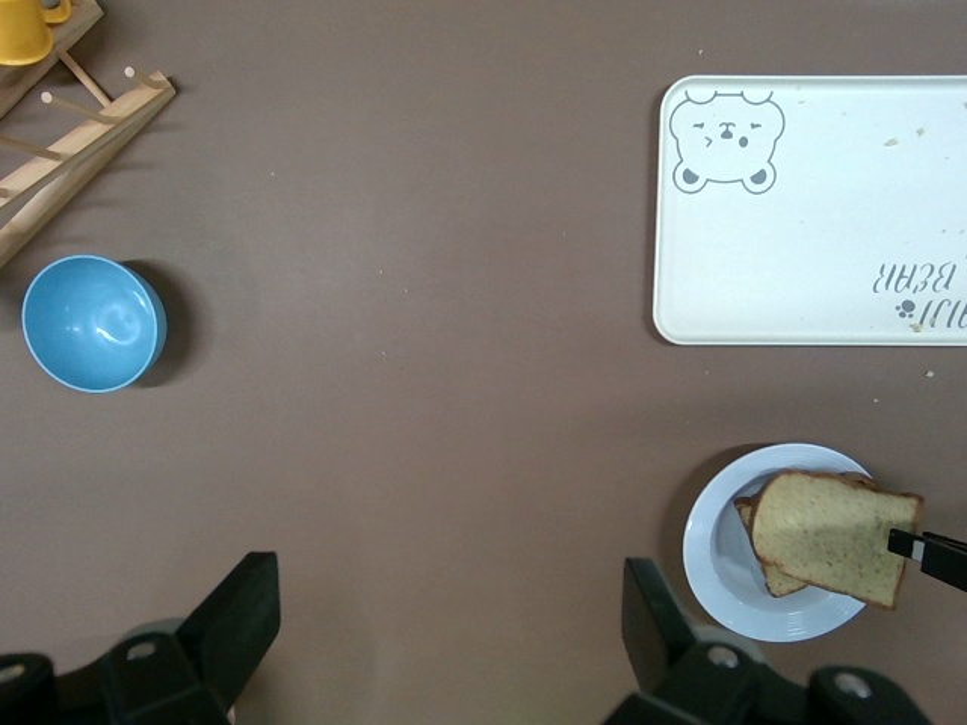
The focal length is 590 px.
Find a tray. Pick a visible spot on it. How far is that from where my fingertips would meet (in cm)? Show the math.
Where the fingertips would meet: at (451, 590), depth ≈ 16.4 cm
Tray: at (813, 192), depth ≈ 59.6 cm
Forward = object depth − fingertip depth = 59.6 − 16.4 = 43.2 cm
Right of the fingertips ≈ 34.4 cm
Down from the fingertips ≈ -24.4 cm
Total distance = √(forward² + right² + down²) = √(43.2² + 34.4² + (-24.4)²) = 60.4 cm
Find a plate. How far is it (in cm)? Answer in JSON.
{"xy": [727, 580], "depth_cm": 63.0}
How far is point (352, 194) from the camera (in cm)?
60.4
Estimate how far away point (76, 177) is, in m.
0.588
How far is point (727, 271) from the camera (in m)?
0.607
